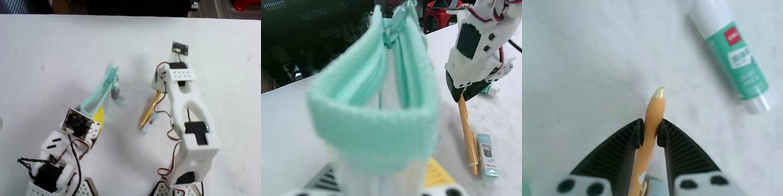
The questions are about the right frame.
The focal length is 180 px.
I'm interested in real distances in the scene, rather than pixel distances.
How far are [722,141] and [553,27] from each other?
7.29 inches

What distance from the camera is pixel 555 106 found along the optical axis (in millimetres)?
177

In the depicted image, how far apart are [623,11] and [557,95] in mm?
98

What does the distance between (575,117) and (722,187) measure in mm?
148

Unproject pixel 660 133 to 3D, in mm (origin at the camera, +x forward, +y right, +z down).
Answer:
(124, 3, 24)

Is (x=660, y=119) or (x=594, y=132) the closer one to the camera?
(x=660, y=119)

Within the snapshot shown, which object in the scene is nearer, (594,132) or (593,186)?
(593,186)

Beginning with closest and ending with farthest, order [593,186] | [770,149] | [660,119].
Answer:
[593,186]
[660,119]
[770,149]

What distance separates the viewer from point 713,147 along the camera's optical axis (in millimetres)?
181

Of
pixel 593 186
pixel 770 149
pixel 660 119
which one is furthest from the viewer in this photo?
pixel 770 149

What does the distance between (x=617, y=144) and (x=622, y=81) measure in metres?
0.074

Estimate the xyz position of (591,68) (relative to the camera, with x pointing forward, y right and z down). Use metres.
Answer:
(0.164, -0.058, -0.026)

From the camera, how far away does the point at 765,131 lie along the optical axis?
174 millimetres

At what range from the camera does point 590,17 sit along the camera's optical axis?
6.01 inches

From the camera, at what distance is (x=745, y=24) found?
0.490 ft

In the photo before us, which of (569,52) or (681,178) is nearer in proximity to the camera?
(681,178)

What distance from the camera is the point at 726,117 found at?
0.171 meters

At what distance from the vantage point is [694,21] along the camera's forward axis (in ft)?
0.490

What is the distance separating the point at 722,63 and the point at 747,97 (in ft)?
0.117

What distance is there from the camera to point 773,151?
17.9cm

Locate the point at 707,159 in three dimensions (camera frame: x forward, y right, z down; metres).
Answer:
(0.093, 0.026, 0.031)

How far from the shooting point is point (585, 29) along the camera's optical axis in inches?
6.12

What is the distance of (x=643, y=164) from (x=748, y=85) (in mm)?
106
